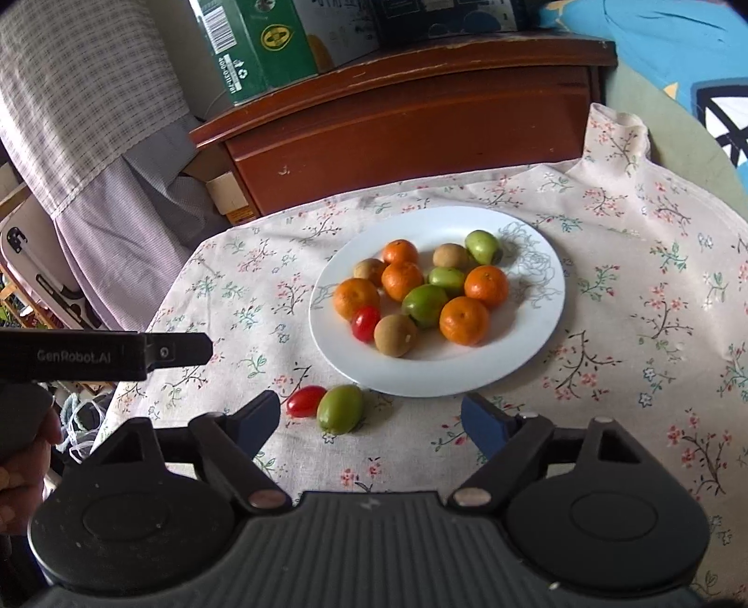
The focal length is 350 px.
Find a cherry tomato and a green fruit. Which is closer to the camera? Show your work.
Cherry tomato: at (367, 317), depth ≈ 24.6 cm
Green fruit: at (341, 406), depth ≈ 20.5 cm
Comparison: 20.5 < 24.6
Closer: green fruit
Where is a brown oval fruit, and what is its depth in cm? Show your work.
Location: (396, 332)
Opposite edges: (395, 314), (395, 357)
Apparent size = 357 − 314 = 43 px
Actual size ≈ 2.8 cm
Distance from the camera = focal length × actual size ÷ apparent size = 350 × 2.8 ÷ 43 = 22.8 cm
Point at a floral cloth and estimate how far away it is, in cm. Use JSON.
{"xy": [648, 343], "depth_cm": 17.9}
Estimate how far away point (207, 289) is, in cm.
38.9
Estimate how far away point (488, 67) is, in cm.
25.8
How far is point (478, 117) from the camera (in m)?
0.31
